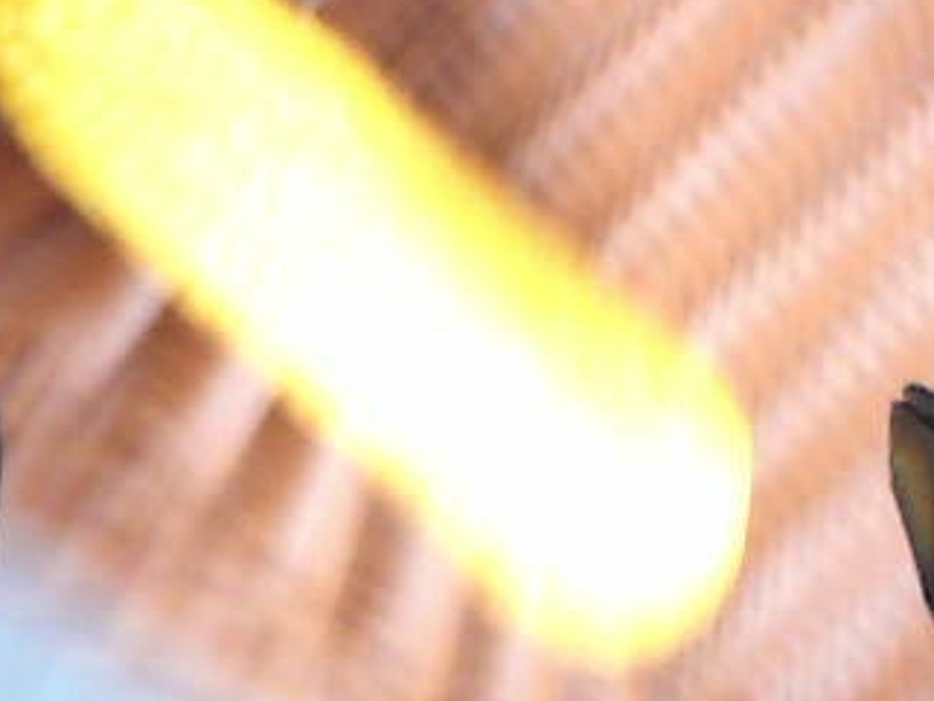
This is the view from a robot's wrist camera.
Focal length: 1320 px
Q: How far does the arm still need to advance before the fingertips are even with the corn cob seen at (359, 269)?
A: Around 8.5 cm
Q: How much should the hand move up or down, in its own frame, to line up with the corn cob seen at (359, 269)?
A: 2.1 cm down
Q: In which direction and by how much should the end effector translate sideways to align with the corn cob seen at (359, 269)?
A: 1.5 cm left
